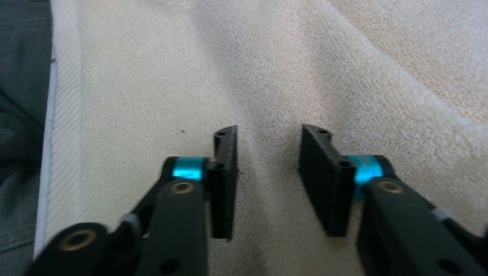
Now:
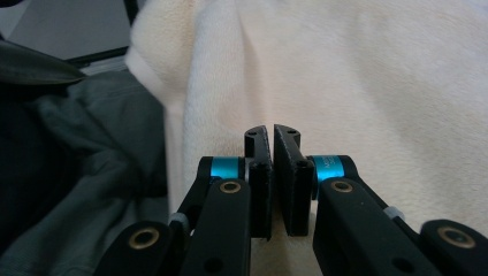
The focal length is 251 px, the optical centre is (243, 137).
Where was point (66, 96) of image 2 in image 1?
out of view
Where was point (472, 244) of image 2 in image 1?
on the gripper
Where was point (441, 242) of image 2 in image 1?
on the gripper
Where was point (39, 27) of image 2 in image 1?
out of view
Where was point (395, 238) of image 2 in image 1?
on the gripper
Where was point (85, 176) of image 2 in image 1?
out of view
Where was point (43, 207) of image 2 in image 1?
out of view
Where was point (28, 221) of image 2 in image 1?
out of view
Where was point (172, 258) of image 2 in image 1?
on the gripper
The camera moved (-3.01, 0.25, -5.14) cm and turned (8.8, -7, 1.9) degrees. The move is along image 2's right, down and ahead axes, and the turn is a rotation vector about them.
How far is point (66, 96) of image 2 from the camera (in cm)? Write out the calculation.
In image 1: out of view, so can't triangulate
Estimated depth ≈ 32.7 cm
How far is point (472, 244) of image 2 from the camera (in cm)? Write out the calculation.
In image 1: it moves with the camera, so can't triangulate
Estimated depth ≈ 5.1 cm
